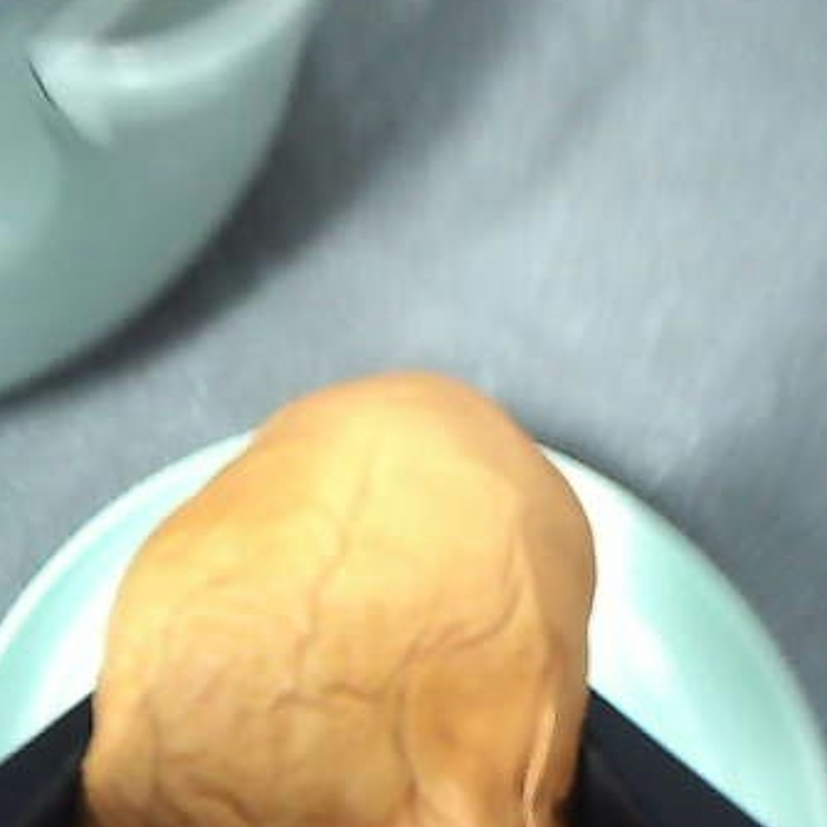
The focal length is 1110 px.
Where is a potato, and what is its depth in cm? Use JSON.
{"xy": [341, 704], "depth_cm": 9.1}
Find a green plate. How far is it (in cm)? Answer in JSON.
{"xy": [687, 660], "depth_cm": 26.0}
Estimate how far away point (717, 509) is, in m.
0.282
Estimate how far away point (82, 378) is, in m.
0.314
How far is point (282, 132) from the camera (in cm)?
32.6
